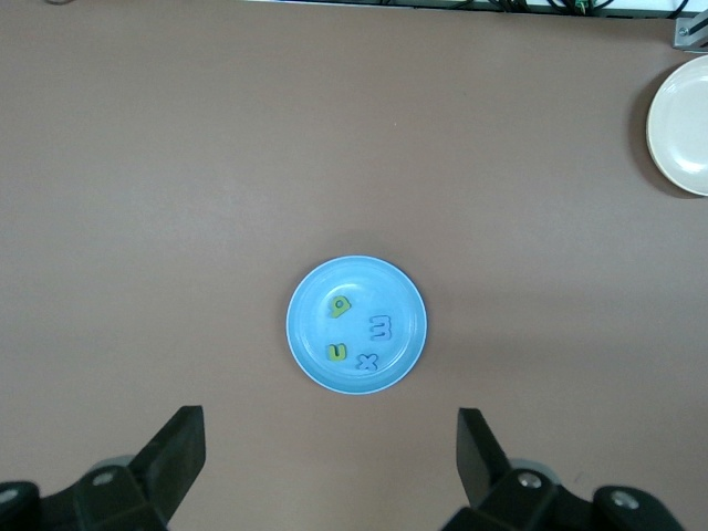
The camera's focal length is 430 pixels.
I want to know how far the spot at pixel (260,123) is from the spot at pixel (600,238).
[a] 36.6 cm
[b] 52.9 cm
b
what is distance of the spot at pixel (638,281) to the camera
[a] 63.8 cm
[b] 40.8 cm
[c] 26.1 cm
a
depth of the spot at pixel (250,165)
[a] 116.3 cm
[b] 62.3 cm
b
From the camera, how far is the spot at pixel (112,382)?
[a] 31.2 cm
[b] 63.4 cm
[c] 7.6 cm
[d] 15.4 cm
b
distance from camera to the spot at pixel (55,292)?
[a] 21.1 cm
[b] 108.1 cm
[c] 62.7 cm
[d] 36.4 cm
c
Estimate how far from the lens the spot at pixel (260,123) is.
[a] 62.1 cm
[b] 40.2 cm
a
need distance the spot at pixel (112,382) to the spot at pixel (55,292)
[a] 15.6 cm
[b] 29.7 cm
a
